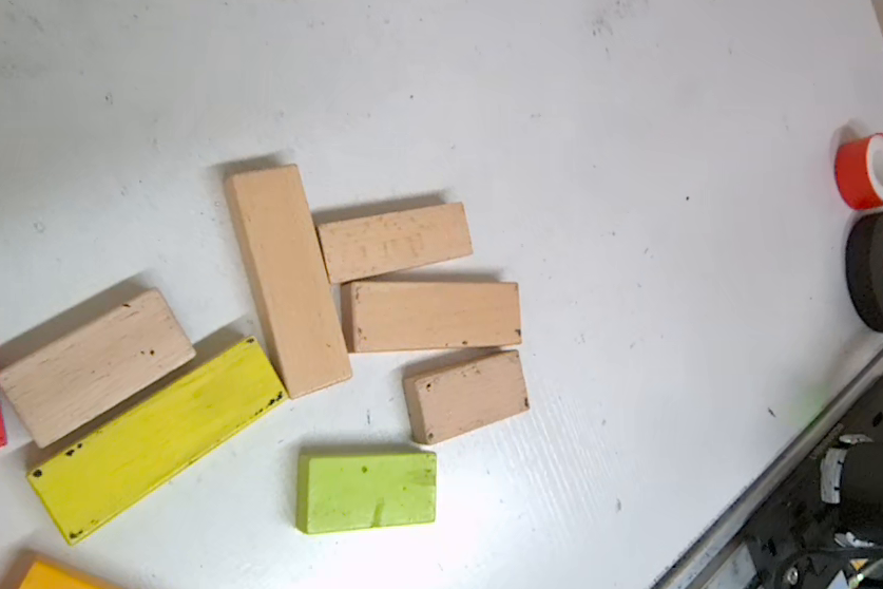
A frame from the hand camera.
the yellow plank at (93, 480), width
(Unit: inches)
=> 1.1 inches
